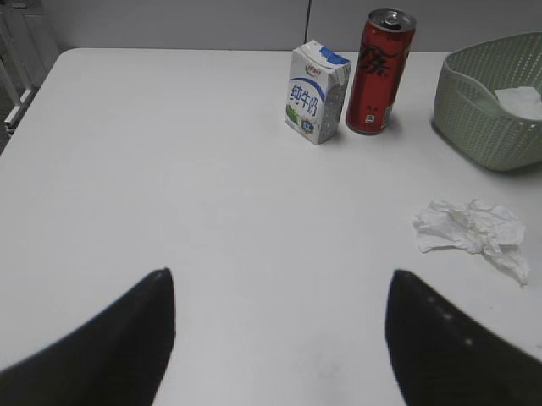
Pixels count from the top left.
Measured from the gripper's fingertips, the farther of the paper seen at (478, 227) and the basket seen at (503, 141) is the basket.
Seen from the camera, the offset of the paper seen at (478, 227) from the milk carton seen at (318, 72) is 16 centimeters to the right, 16 centimeters down and 3 centimeters back.
